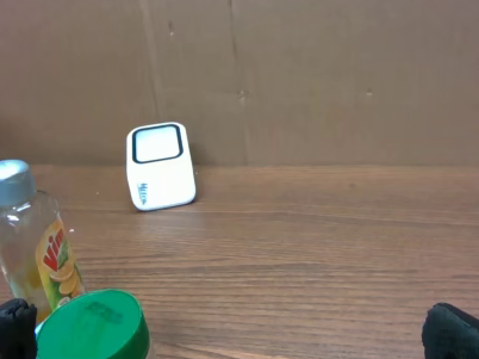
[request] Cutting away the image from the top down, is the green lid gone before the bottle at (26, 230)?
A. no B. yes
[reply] A
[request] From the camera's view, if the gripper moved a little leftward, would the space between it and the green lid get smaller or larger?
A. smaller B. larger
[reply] A
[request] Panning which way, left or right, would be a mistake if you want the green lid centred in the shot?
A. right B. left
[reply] A
